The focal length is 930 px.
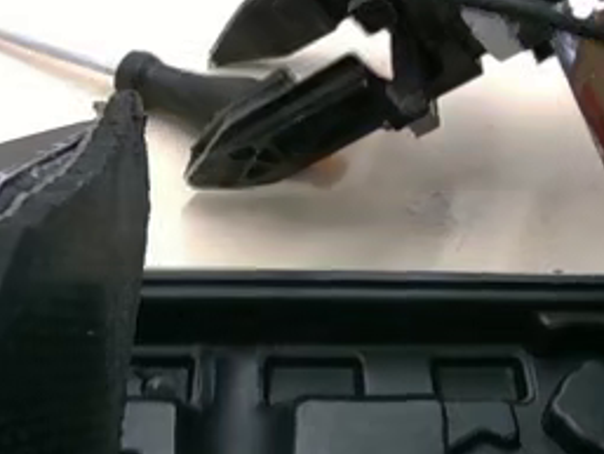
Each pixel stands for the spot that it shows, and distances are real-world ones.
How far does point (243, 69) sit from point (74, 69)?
2.86 inches

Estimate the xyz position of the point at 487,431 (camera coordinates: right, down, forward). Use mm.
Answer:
(51, 56, 249)

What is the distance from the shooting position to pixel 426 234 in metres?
0.34

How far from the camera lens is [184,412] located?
0.25m

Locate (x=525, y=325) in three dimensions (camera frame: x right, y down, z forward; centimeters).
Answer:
(6.5, 2.9, 26.5)

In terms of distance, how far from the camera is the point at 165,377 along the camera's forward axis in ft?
0.85

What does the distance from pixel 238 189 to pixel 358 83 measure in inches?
2.49

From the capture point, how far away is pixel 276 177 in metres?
0.33

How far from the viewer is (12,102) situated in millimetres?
388

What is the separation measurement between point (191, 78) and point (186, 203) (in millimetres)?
52

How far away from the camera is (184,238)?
331mm

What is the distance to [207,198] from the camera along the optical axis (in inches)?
13.72

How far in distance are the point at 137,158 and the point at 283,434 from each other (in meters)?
0.16

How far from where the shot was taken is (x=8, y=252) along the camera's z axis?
0.215 feet

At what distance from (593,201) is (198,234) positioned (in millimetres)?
153

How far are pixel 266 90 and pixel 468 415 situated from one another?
5.34 inches

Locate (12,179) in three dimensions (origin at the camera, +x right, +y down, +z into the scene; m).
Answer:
(-0.022, -0.004, 0.075)

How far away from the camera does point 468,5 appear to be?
0.27 m
